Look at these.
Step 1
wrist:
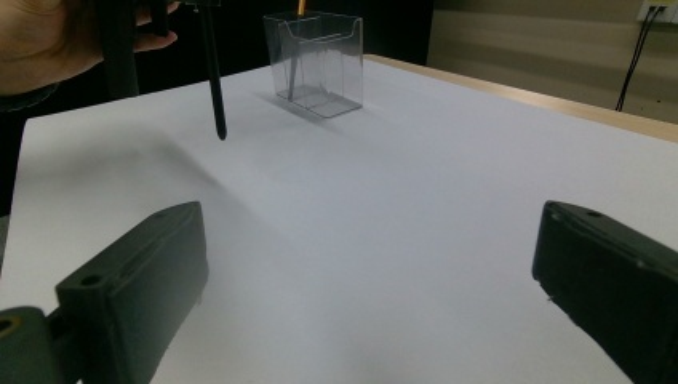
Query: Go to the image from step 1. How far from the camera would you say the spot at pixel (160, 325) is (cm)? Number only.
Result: 6.8
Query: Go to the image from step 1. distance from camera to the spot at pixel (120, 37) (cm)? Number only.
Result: 27.5
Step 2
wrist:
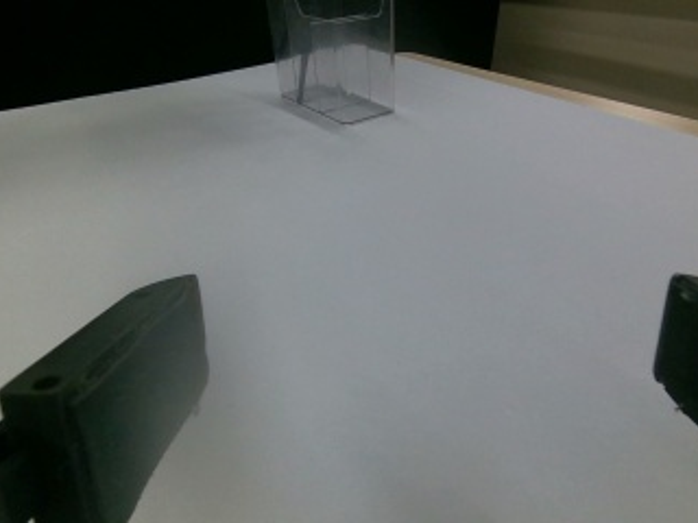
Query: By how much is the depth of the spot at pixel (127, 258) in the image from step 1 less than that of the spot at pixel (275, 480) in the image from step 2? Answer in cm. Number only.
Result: 9.3
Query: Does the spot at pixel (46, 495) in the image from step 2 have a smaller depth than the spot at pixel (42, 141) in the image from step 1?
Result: Yep.
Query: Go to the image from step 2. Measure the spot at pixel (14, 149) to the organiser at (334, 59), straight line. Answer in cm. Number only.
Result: 29.0
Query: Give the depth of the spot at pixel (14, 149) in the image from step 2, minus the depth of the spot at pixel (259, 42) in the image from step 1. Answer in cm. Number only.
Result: -45.8
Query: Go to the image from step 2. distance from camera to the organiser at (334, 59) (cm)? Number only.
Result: 39.2
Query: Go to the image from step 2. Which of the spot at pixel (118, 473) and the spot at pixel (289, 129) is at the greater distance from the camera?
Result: spot at pixel (289, 129)
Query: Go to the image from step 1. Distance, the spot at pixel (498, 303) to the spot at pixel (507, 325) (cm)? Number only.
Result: 1.4
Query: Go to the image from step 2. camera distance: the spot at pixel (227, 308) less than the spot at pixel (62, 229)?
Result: Yep.
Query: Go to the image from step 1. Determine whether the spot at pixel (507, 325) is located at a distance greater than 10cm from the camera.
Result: Yep.
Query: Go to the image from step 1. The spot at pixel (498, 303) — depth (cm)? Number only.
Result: 18.3
